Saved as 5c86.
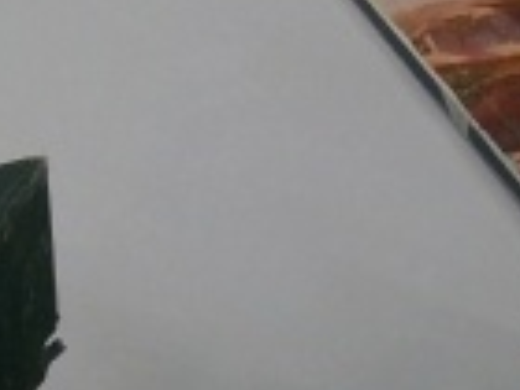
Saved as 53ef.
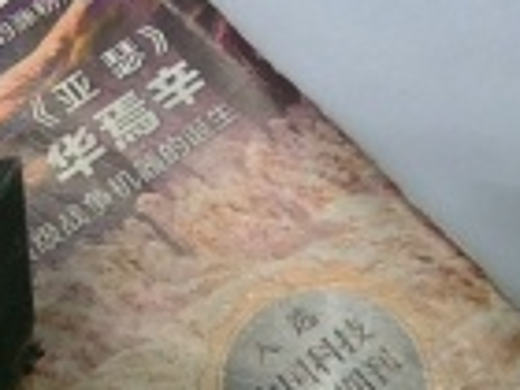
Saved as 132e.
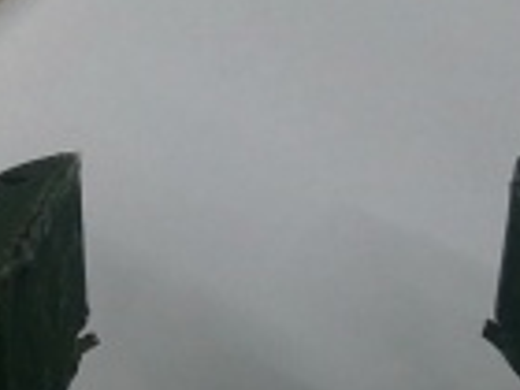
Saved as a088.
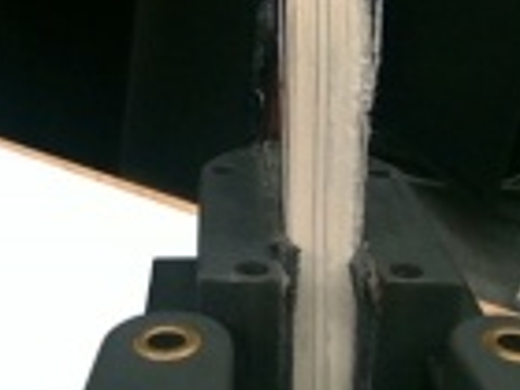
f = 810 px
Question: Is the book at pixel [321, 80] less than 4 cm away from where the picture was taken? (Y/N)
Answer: N

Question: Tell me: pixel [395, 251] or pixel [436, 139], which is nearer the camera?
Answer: pixel [395, 251]

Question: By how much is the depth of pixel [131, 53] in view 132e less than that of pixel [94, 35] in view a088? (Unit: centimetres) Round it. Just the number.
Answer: 130

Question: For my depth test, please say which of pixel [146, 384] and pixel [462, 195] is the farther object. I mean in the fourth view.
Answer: pixel [462, 195]

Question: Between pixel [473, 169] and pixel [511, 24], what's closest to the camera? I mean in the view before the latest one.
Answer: pixel [473, 169]

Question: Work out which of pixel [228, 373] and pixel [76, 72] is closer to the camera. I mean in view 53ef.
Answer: pixel [228, 373]

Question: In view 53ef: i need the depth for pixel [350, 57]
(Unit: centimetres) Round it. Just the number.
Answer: 13

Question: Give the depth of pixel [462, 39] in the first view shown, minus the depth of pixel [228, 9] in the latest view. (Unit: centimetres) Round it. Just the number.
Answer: -136

